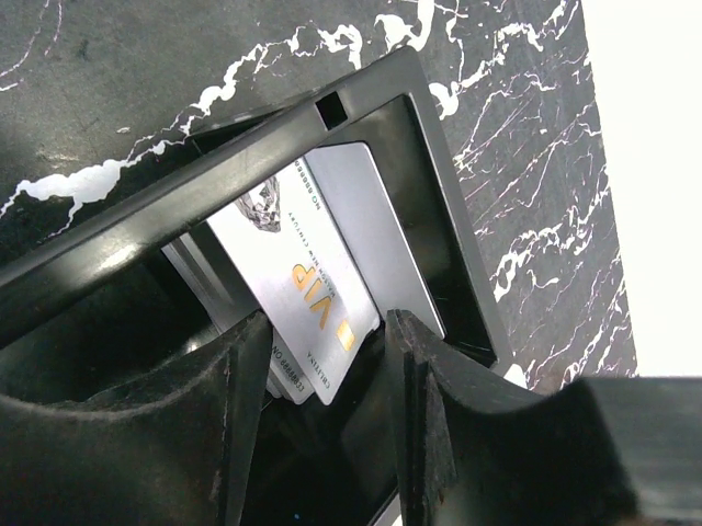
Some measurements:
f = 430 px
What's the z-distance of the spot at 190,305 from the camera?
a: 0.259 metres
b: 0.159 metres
b

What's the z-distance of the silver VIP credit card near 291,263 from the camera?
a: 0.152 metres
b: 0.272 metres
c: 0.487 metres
a

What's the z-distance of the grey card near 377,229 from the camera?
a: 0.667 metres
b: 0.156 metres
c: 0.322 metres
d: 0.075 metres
b

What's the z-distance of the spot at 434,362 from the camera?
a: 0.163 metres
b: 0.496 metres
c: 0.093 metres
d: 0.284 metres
c

